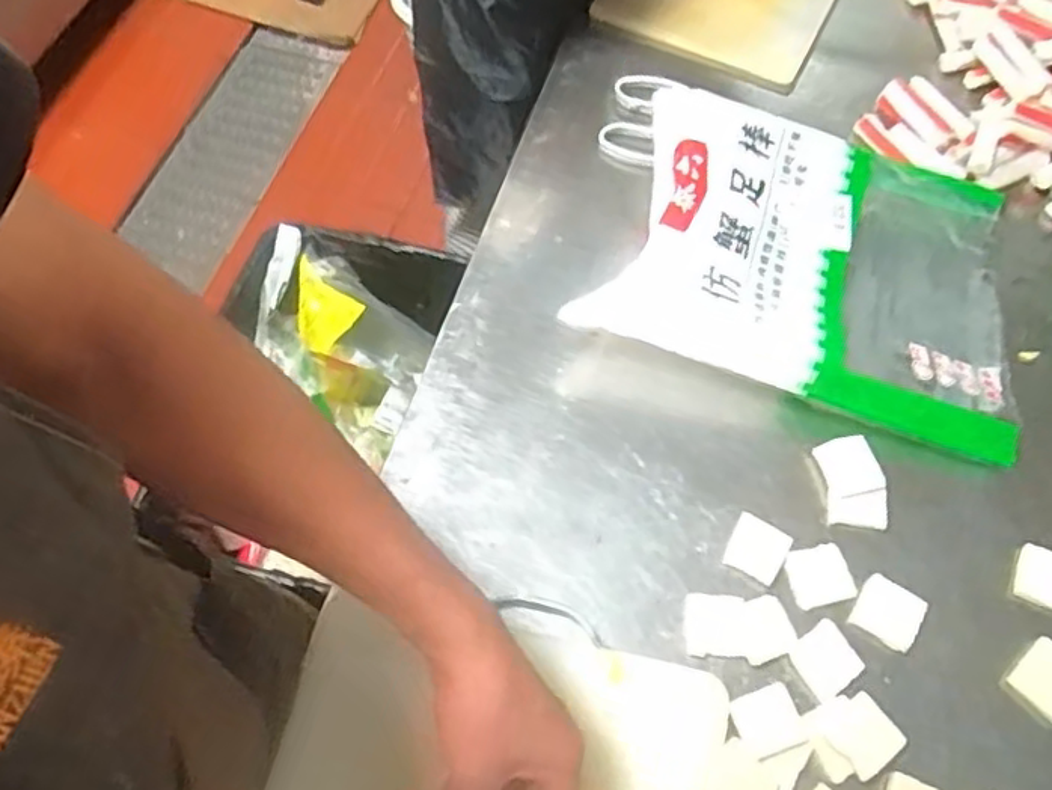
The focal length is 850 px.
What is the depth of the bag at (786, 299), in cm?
73.3
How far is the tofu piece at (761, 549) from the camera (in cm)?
65.3
